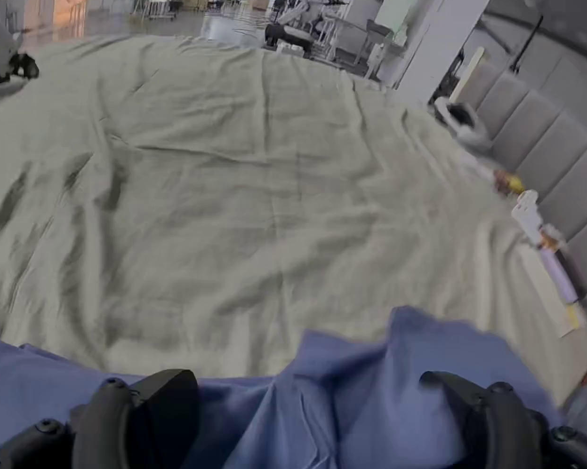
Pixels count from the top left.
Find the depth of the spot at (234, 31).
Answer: 373.5cm or so.
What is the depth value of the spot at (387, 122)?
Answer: I'd estimate 55.6cm.
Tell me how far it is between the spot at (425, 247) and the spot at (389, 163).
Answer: My estimate is 17.2cm.
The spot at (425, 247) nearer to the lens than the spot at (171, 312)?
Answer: Nope
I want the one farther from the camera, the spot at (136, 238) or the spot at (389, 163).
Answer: The spot at (389, 163) sits farther back.
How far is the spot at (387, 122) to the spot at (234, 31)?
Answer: 473.5cm or so.
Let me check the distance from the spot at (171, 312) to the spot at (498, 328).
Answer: Looks like 33.5cm.
